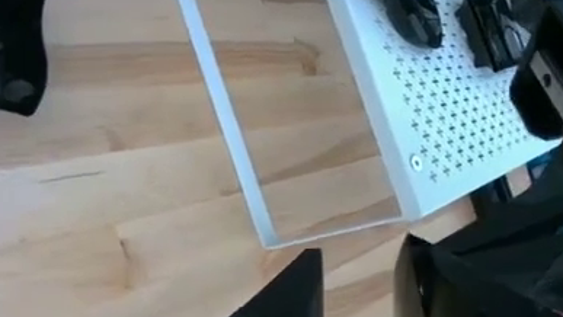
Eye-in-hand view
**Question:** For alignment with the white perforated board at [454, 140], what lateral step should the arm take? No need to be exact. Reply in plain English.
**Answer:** Relative to the jaws, the side-to-side position of the white perforated board at [454, 140] is 6 cm right.

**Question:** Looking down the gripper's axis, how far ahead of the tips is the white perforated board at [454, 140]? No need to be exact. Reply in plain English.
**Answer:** Projected onto the approach axis, the distance from the fingertips to the white perforated board at [454, 140] comes to 20 cm.

